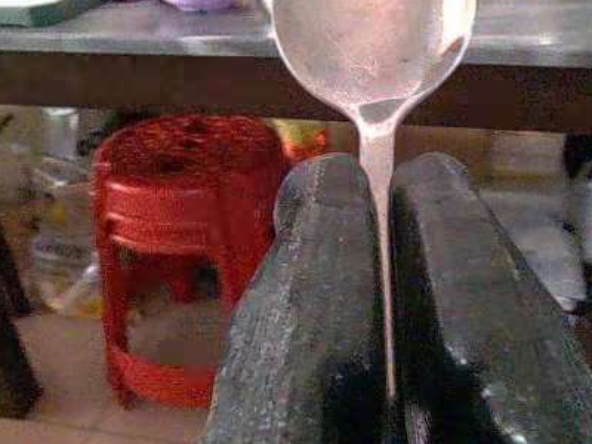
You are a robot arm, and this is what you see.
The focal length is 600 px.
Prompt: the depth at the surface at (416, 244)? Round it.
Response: Looks like 7 centimeters.

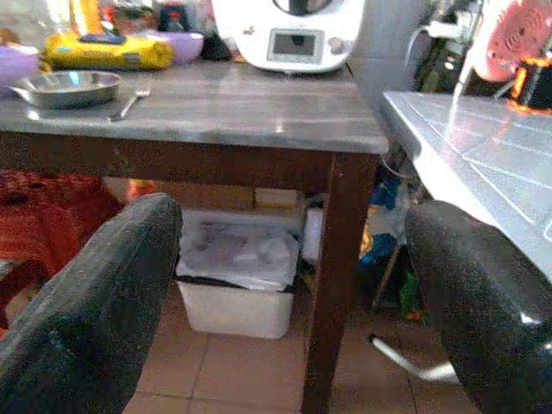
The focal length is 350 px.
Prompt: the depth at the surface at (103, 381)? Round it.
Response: Looks like 6 centimeters.

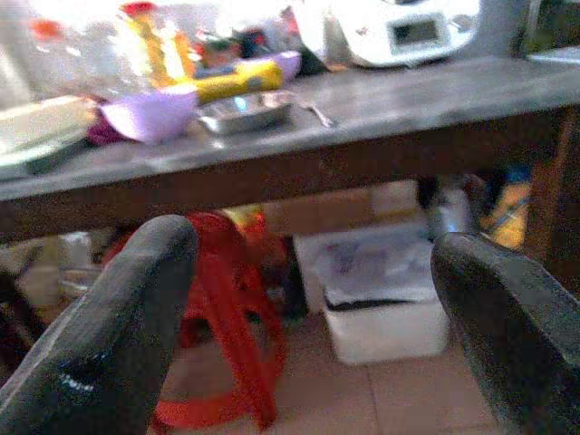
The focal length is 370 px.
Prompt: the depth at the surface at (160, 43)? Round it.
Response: Looks like 94 centimeters.

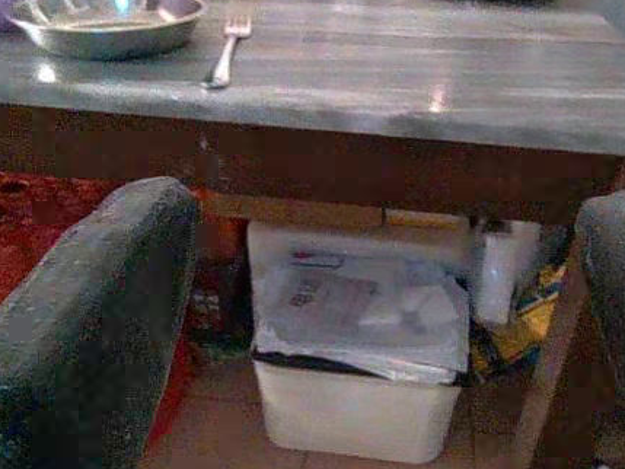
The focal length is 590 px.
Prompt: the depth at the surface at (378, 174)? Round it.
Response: Looks like 44 centimeters.

